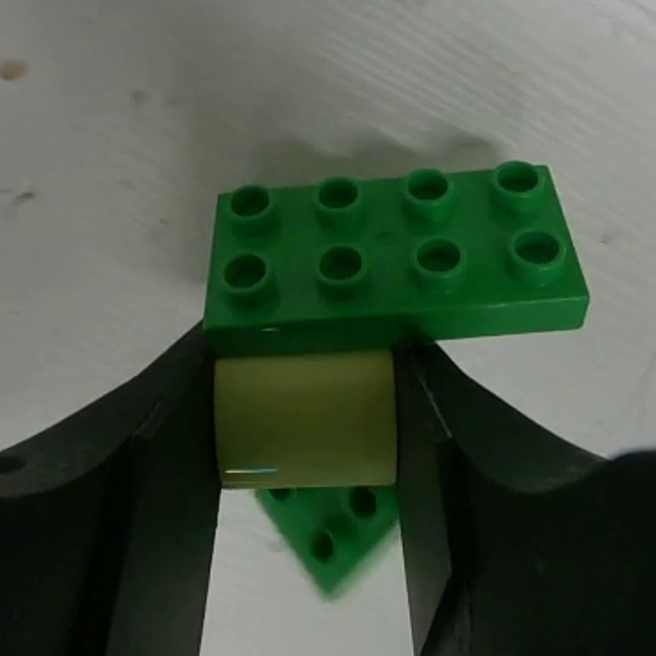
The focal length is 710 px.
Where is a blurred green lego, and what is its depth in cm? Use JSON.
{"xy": [329, 534], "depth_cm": 15.7}
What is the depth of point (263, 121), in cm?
14.2
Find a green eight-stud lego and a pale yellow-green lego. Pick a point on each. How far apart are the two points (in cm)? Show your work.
Green eight-stud lego: pixel (396, 259), depth ≈ 12.5 cm
Pale yellow-green lego: pixel (306, 421), depth ≈ 11.9 cm
Gap across the image ≈ 3.1 cm
Depth gap = 12.5 - 11.9 = 0.6 cm
Distance = √(gap across the image² + depth gap²) = √(3.1² + 0.6²) = 3.2 cm
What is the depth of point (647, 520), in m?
0.033
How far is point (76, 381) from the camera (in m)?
0.171
